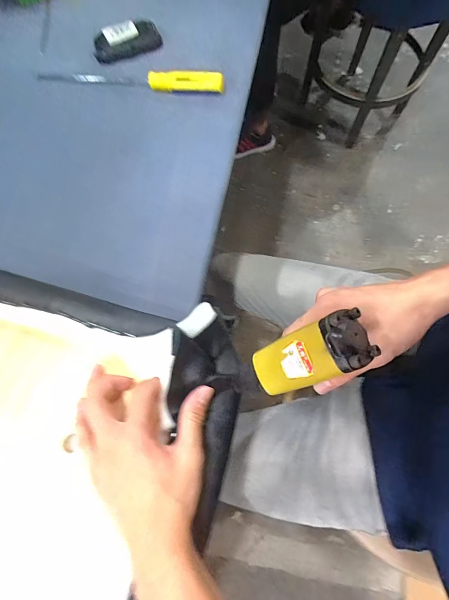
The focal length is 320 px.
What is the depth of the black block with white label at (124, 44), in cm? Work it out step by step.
Edge pixels: (94, 54), (161, 36)
True size across the line of sight ≈ 11.3 cm
Apparent size = √((161 − 94)² + (54 − 36)²) = 69 px
Distance from the camera = focal length × true size / apparent size = 320 × 11.3 / 69 = 52.4 cm
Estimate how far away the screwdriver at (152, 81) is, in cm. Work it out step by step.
Edge pixels: (37, 78), (224, 82)
True size across the line of sight ≈ 29.1 cm
Apparent size = √((224 − 37)² + (82 − 78)²) = 187 px
Distance from the camera = focal length × true size / apparent size = 320 × 29.1 / 187 = 49.8 cm
